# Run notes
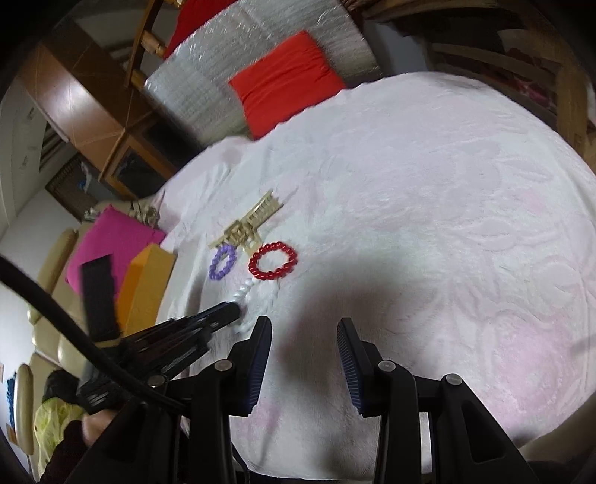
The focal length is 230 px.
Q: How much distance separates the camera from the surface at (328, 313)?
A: I'd say 19.4 centimeters.
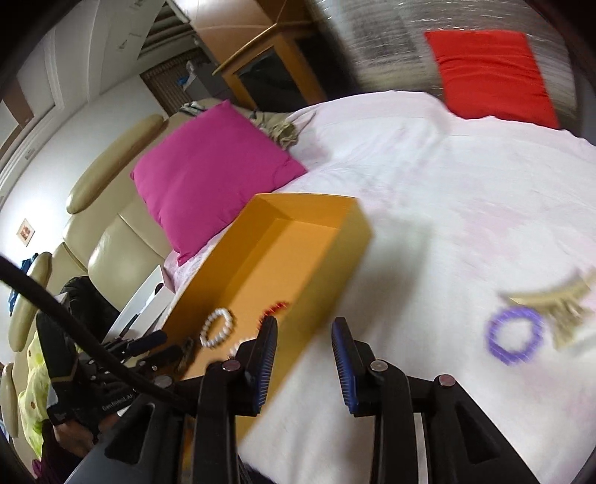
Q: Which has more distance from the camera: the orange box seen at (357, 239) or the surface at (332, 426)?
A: The orange box seen at (357, 239).
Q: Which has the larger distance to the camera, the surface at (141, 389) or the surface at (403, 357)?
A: The surface at (403, 357) is the more distant one.
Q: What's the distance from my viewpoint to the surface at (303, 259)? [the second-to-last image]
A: Around 24.3 centimeters.
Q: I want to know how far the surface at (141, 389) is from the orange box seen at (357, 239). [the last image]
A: 22.8 centimeters or so.
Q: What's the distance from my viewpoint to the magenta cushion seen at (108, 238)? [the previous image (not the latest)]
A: I'd estimate 60.3 centimeters.
